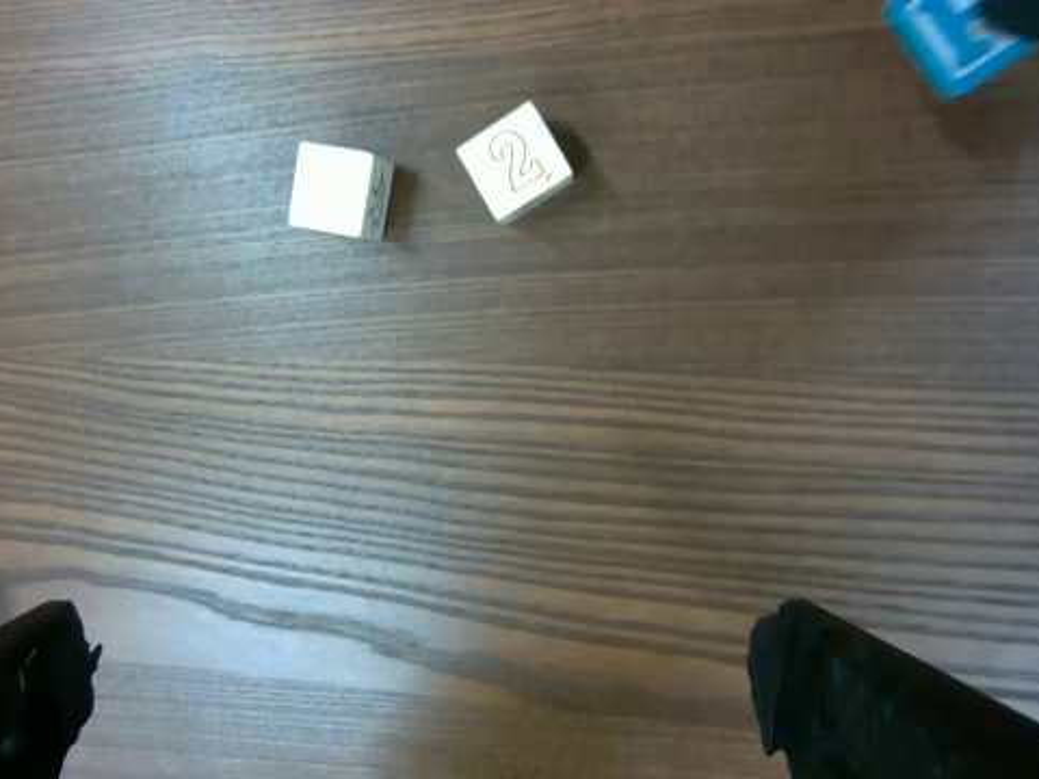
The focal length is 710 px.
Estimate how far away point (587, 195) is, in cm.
26.5
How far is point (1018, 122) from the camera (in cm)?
23.3
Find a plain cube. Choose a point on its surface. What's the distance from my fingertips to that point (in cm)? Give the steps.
Where the fingertips would meet: pixel (426, 639), depth ≈ 9.5 cm
Plain cube: pixel (340, 187), depth ≈ 25.3 cm
Ahead = object depth − fingertip depth = 25.3 − 9.5 = 15.8 cm
Right of the fingertips ≈ -3.2 cm
Down from the fingertips ≈ -10.7 cm
Straight-line distance = √(ahead² + right² + down²) = √(15.8² + (-3.2)² + (-10.7)²) = 19.3 cm
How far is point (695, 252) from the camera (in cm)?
26.0
